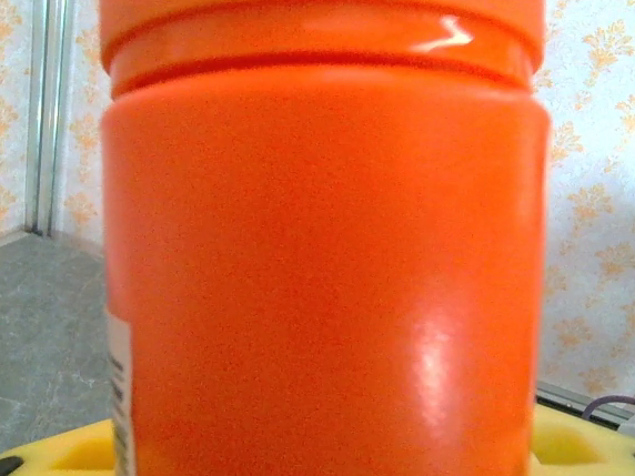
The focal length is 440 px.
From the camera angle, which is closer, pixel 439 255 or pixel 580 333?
pixel 439 255

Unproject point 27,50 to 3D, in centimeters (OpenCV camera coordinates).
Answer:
(-39.4, -25.5, 59.2)

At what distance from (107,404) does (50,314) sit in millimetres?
158

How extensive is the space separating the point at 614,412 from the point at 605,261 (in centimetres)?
23.5

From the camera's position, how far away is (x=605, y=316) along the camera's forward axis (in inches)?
24.31

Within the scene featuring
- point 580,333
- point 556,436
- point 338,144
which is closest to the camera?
point 338,144

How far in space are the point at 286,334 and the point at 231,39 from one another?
3.1 cm

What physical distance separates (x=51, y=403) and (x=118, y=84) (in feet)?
1.432

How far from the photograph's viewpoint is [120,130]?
0.167 feet

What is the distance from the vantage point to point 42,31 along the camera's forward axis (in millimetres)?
590

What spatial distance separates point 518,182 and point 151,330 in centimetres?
4.6

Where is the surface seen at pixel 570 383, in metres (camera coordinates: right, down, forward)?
(0.387, 0.223, 0.659)

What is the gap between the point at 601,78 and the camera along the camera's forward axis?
20.88 inches

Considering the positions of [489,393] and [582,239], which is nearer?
[489,393]

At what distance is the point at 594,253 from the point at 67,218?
796 mm

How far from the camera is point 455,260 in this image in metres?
0.047

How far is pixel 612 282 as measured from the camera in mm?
601

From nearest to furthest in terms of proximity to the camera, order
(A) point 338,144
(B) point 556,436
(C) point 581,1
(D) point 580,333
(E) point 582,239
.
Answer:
(A) point 338,144 < (B) point 556,436 < (C) point 581,1 < (E) point 582,239 < (D) point 580,333

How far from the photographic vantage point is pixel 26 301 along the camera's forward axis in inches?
20.01

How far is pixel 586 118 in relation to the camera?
21.51 inches

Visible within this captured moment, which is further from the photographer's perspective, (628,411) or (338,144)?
(628,411)

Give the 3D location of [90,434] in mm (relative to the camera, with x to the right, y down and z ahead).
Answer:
(-38, 33, 72)

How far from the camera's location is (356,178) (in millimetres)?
44
